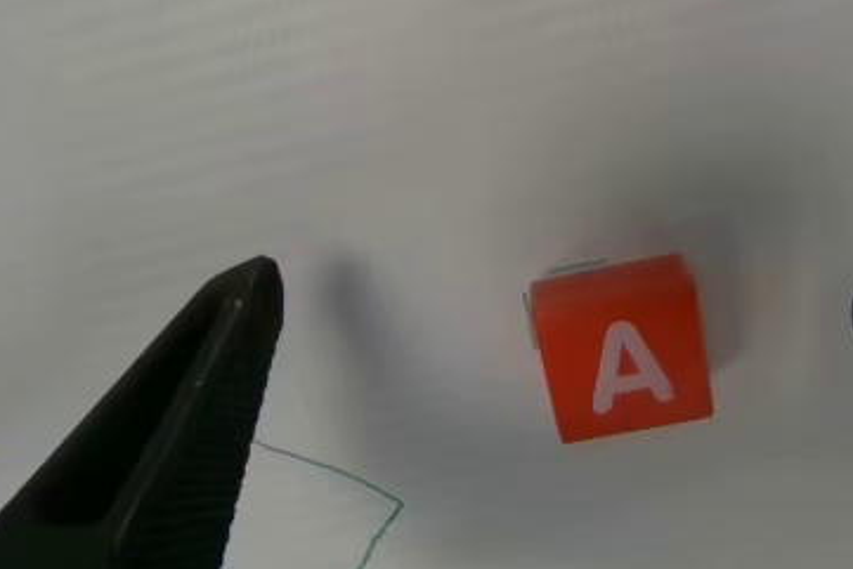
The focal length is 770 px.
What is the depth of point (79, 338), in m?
0.16
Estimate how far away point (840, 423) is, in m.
0.16
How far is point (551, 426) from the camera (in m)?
0.16
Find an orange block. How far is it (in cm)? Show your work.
Position in the image: (615, 312)
Edges: (607, 268), (638, 429)
Apparent size = √((638 − 607)² + (429 − 268)²) = 164 px
Physical size ≈ 3.1 cm
Distance = focal length × physical size / apparent size = 770 × 3.1 / 164 = 14.6 cm
